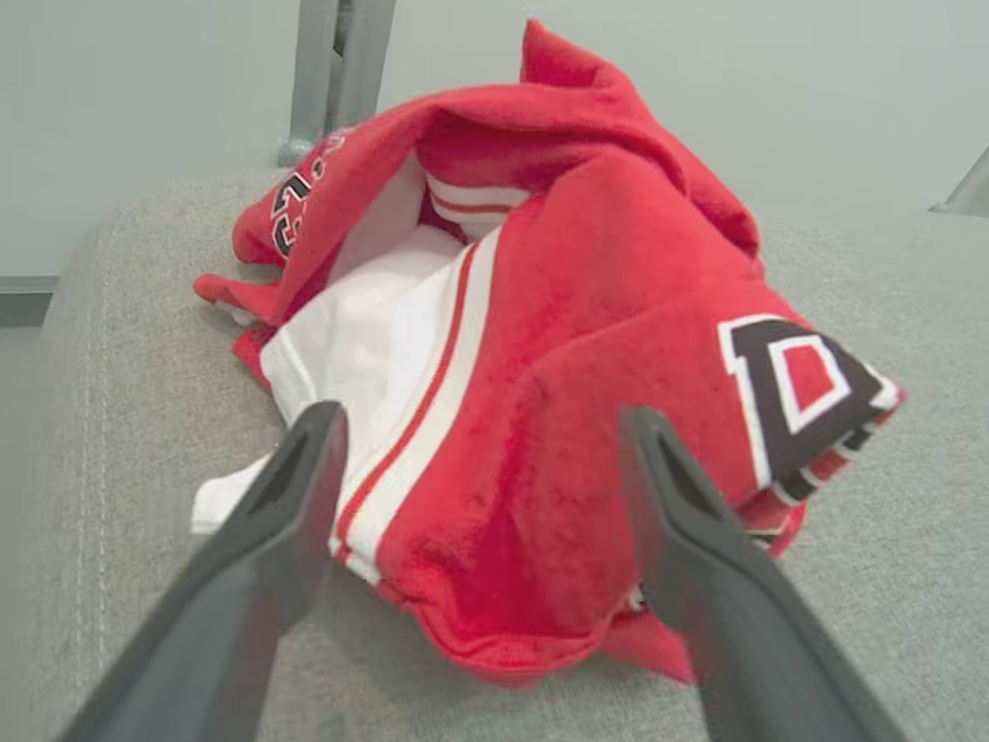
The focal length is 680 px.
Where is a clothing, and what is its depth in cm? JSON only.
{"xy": [520, 289], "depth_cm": 16.9}
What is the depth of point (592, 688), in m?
0.194
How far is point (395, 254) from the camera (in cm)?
21.5
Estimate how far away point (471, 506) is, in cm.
15.2
